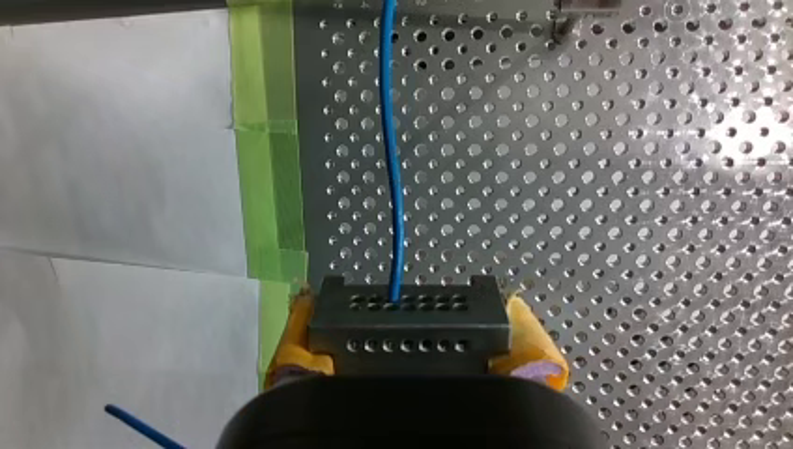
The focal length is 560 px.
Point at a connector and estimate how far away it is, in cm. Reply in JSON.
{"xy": [408, 324], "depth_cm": 11.6}
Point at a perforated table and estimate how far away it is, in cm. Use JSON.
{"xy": [657, 232], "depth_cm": 40.0}
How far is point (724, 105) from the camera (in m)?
0.377
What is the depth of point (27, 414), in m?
0.552
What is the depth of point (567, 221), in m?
0.410
